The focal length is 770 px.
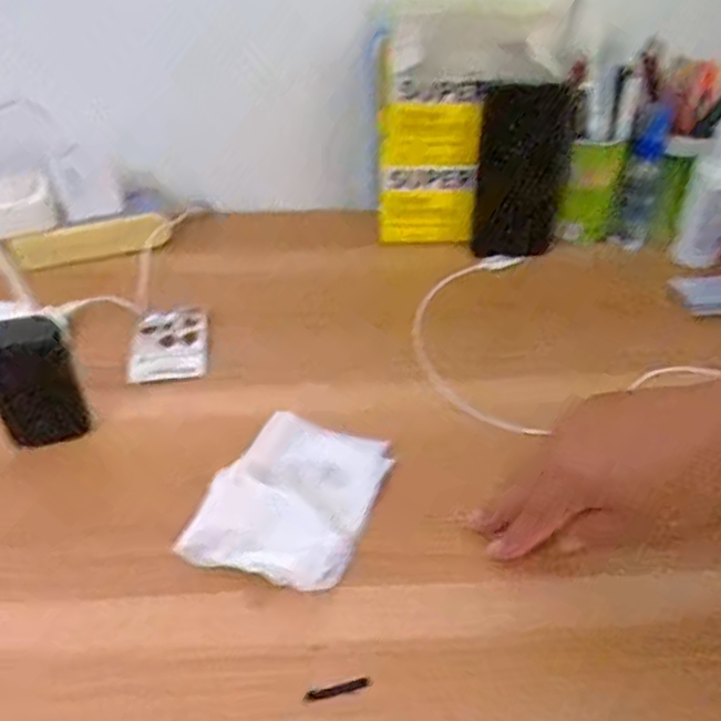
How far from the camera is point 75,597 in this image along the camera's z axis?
1.443 ft

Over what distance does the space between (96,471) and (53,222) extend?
25.3 cm

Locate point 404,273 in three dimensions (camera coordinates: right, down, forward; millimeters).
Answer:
(39, -77, 684)

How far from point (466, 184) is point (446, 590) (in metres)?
0.352

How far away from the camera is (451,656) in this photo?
0.410 m

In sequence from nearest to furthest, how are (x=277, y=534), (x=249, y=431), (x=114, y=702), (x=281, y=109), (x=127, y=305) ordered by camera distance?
(x=114, y=702)
(x=277, y=534)
(x=249, y=431)
(x=127, y=305)
(x=281, y=109)

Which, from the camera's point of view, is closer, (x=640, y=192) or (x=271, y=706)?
(x=271, y=706)

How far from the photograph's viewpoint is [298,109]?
69.9cm

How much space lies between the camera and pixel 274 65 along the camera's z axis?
677 millimetres

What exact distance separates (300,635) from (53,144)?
0.441 m

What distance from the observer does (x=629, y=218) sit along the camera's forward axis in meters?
0.669

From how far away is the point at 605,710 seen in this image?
38.8 centimetres

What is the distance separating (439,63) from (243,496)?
16.05 inches

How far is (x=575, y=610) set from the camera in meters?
0.426

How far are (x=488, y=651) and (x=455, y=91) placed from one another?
16.09 inches

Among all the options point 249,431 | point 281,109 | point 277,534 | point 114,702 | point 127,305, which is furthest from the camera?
point 281,109

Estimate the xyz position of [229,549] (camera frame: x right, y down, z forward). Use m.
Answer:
(-0.075, 0.109, 0.443)

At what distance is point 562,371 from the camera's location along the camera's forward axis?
0.587 metres

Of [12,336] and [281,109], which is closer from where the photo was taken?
[12,336]

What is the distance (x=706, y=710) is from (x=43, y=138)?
605 mm

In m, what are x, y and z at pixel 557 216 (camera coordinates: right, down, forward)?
(0.173, -0.126, 0.676)

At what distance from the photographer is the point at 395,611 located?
42.8 cm
